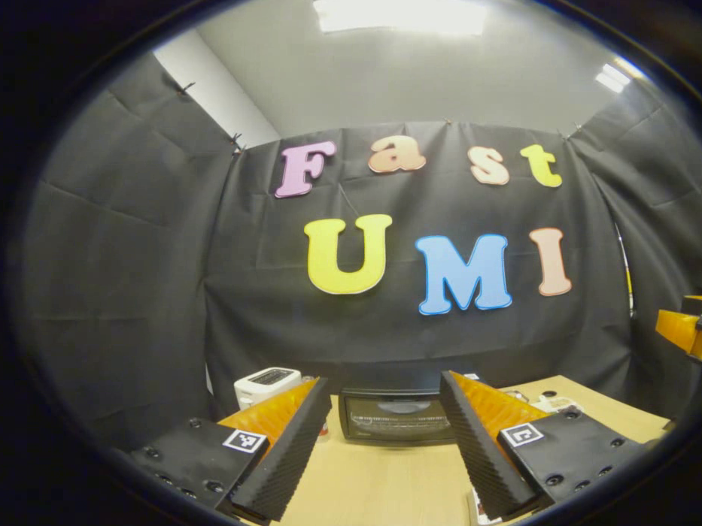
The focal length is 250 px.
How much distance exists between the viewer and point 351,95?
1743mm

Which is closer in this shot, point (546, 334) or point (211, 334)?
point (546, 334)

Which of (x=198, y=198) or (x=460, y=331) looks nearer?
(x=460, y=331)

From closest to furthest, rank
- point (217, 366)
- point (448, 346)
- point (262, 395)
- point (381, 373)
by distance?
point (262, 395) < point (381, 373) < point (448, 346) < point (217, 366)

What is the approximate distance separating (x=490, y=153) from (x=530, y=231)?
0.48 metres

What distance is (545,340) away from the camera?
27.15 inches

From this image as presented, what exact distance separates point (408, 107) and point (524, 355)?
2392 mm

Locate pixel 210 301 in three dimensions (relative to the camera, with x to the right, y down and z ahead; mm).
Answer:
(-652, 192, 959)

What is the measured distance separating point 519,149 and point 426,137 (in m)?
0.51

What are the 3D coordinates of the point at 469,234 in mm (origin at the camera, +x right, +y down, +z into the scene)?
(467, -131, 864)

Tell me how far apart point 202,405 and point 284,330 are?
0.59 m

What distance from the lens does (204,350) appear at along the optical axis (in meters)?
0.86

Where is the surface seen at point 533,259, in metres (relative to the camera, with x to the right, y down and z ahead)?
(0.743, -0.023, 0.778)

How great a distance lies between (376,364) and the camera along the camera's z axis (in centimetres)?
81.5

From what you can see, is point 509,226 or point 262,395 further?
point 509,226

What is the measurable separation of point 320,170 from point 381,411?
3.663 ft

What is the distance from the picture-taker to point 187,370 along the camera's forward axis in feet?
2.40

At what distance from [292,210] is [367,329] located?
26.07 inches

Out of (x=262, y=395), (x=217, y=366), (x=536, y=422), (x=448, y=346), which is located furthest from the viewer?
(x=217, y=366)

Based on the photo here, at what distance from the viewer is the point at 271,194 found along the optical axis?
1.09 metres

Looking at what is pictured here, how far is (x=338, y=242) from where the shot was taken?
95.8 cm

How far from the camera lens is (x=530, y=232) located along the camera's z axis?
80.6 centimetres

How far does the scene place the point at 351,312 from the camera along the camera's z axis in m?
0.88
